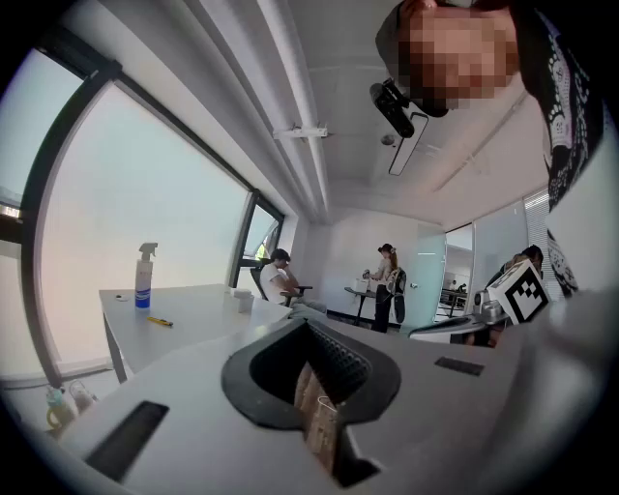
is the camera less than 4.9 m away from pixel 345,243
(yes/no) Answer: Yes
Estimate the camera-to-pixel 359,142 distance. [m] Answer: 2.18 m
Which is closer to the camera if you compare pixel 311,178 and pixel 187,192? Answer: Pixel 187,192
